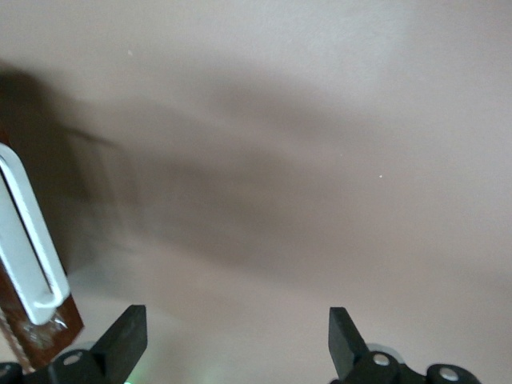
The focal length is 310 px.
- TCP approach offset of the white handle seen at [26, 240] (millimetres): 149
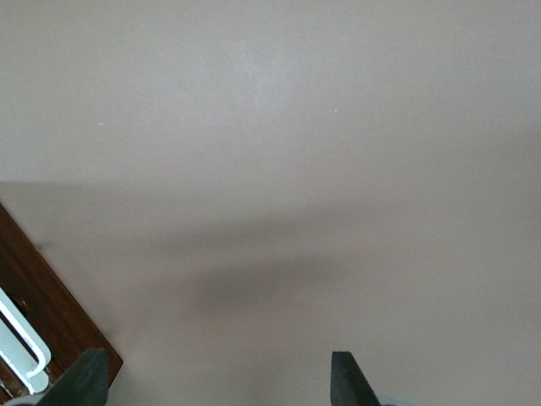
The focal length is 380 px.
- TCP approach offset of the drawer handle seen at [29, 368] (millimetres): 257
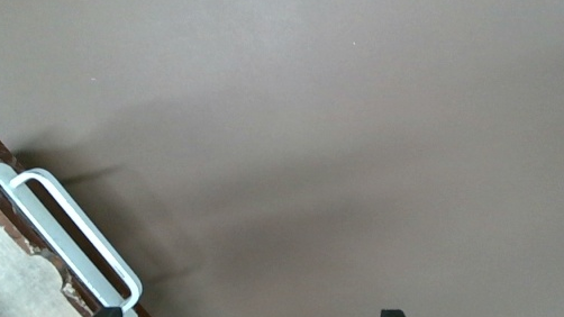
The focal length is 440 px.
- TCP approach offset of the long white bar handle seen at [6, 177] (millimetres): 258
